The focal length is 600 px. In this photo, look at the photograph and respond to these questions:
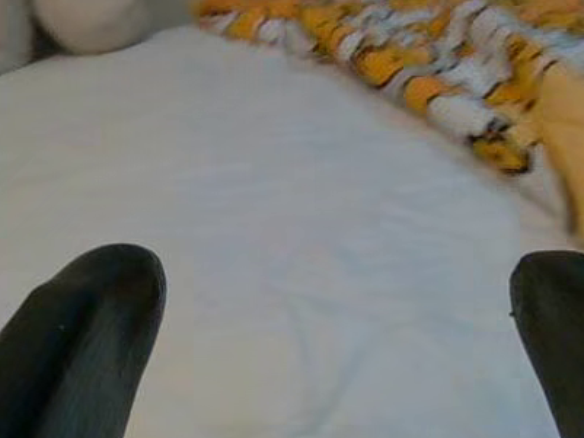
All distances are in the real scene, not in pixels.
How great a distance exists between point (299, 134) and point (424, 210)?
0.217 m

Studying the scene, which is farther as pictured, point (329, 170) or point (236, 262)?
point (329, 170)

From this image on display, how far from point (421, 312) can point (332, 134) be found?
30.1cm

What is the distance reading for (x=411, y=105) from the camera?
63.1cm

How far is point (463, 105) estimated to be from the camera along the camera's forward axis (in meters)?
0.554

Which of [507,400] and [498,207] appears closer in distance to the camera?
[507,400]

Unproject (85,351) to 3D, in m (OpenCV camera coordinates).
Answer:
(-0.024, 0.016, 0.070)

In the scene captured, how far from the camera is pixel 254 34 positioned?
3.413ft

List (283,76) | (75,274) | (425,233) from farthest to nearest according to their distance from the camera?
1. (283,76)
2. (425,233)
3. (75,274)

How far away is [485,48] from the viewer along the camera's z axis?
27.26 inches

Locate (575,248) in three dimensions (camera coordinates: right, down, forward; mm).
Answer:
(187, 20, 390)

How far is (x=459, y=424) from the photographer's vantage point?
304 millimetres

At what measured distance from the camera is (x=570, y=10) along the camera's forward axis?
0.875m

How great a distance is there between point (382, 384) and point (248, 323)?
98mm

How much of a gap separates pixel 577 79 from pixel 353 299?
28.0 cm

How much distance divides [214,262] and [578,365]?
1.251 feet

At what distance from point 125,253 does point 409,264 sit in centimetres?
33.4

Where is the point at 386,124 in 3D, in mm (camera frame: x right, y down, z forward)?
(102, -100, 633)

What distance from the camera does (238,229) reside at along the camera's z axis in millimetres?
487

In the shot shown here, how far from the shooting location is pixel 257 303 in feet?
1.311

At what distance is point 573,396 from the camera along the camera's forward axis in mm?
84

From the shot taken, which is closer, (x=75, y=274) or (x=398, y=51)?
(x=75, y=274)

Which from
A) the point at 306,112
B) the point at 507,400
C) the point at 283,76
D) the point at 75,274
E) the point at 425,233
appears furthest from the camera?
the point at 283,76
